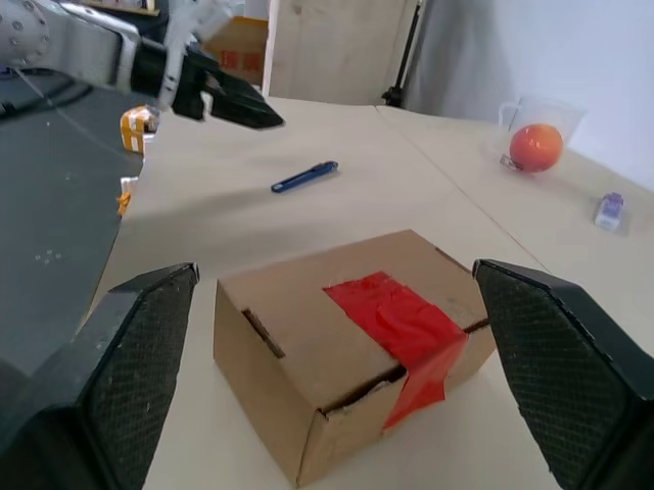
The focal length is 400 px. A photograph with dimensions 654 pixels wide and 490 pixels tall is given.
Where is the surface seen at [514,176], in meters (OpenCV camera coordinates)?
(0.302, -0.102, 0.623)

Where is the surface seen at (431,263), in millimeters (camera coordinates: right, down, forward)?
(71, 14, 257)

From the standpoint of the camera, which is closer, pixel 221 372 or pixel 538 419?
pixel 538 419

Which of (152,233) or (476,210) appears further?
(476,210)

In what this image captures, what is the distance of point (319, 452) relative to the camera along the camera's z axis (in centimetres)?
16.5

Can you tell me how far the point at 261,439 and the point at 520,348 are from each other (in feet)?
0.530

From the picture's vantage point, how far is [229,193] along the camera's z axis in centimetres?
42.8

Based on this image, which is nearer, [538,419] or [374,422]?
[538,419]

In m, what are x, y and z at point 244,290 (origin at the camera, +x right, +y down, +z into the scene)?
(-0.039, 0.025, 0.207)

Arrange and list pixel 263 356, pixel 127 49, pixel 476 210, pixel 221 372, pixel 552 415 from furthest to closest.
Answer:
1. pixel 476 210
2. pixel 127 49
3. pixel 221 372
4. pixel 263 356
5. pixel 552 415

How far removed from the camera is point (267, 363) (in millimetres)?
178

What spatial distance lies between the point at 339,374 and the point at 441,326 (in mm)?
63

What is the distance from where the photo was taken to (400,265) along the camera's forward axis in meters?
0.250

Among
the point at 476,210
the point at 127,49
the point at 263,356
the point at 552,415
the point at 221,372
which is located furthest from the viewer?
the point at 476,210

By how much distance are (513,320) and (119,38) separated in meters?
0.357

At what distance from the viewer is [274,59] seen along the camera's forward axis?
3.860 ft

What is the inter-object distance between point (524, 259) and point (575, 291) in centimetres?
37.5

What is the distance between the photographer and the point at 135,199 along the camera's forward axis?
1.268 ft

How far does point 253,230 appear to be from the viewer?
37.6 centimetres

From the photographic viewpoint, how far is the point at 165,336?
8.1cm

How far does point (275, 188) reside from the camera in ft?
1.459

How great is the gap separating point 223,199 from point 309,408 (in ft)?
0.980

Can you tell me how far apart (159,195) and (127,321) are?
0.362 meters
